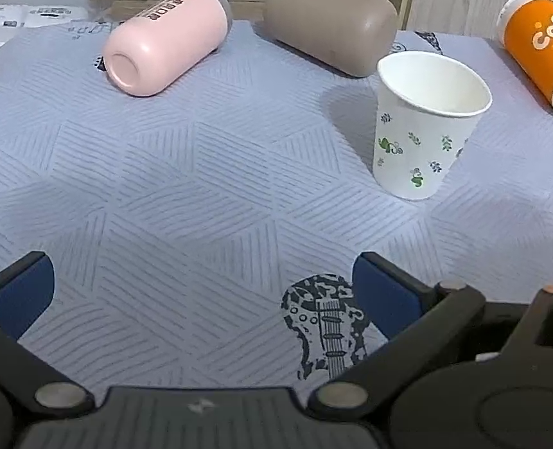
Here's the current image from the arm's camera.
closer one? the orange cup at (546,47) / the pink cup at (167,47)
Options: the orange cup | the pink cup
the pink cup
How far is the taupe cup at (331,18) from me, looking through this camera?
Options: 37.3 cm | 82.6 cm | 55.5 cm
37.3 cm
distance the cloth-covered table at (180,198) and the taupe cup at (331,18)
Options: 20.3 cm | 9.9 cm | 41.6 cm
20.3 cm
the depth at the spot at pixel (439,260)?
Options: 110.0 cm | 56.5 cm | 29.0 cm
29.0 cm
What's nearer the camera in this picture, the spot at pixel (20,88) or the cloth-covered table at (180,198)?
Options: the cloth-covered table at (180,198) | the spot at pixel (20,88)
the cloth-covered table at (180,198)
